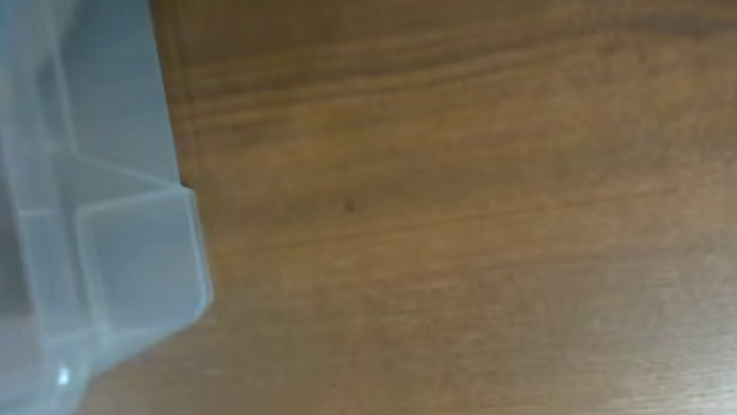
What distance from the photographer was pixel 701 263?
281 mm

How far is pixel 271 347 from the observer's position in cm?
33.1

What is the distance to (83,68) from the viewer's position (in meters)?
0.355

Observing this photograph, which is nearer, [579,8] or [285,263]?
[579,8]

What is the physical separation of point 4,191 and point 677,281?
0.378 meters

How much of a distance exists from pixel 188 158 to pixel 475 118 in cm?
16.0

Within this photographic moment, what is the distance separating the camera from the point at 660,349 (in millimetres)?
284

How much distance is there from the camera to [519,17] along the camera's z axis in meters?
0.305

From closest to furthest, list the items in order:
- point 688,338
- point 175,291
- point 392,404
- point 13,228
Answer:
point 688,338, point 392,404, point 175,291, point 13,228

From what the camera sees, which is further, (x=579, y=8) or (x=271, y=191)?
(x=271, y=191)

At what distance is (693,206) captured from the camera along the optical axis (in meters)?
0.283

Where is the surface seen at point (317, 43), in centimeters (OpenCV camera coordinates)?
(-2.6, -8.7, 32.9)

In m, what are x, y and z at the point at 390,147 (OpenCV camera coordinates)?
(0.013, -0.031, 0.319)

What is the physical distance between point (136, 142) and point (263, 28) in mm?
95

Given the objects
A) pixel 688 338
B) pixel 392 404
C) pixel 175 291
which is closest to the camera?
pixel 688 338

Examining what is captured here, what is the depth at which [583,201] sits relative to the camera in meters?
0.295

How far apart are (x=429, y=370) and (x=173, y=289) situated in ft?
0.484

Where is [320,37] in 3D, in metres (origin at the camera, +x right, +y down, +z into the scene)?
(-0.024, -0.090, 0.329)

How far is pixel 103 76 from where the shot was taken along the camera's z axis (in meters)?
0.352

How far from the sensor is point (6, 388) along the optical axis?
36.5 centimetres

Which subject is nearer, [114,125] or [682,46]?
[682,46]

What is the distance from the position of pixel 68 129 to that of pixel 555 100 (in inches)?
10.61

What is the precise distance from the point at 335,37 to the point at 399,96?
4.7 centimetres
